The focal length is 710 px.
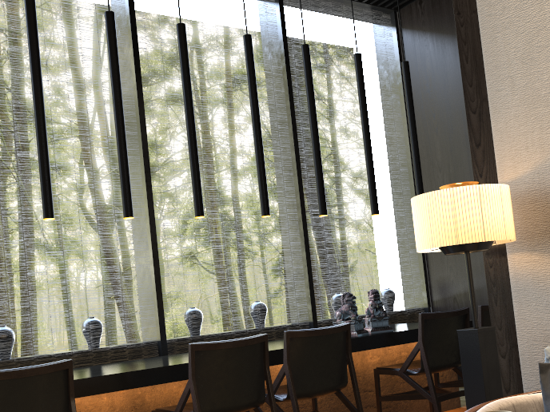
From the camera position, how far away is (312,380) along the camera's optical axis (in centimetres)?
386

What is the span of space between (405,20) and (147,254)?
382 cm

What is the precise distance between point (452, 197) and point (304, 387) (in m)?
1.72

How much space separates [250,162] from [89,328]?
6.68ft

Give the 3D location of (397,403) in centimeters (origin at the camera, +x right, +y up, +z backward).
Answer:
(92, -147, -515)

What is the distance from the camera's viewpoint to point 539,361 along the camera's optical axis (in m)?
2.72

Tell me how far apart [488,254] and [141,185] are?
11.3 ft

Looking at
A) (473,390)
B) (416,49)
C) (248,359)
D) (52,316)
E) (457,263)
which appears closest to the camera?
(473,390)

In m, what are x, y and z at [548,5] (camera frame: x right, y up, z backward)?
(1.04, 0.76, -2.72)

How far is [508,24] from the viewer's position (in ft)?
9.41

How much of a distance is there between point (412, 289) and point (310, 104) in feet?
9.14

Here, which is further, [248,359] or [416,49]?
[416,49]

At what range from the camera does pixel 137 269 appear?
5.55m

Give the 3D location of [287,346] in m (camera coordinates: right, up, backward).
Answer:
(0.07, -0.76, -3.77)

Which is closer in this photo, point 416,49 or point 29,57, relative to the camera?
point 29,57

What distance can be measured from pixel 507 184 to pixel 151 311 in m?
3.63

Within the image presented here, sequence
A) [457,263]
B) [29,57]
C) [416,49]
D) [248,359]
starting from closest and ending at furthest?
[248,359], [29,57], [457,263], [416,49]

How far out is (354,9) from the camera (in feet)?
24.5

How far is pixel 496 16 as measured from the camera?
9.58ft

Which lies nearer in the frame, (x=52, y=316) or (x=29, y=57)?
(x=29, y=57)

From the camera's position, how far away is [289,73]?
6.68 m

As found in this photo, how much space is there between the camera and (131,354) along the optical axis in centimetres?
539

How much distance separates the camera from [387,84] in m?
7.48
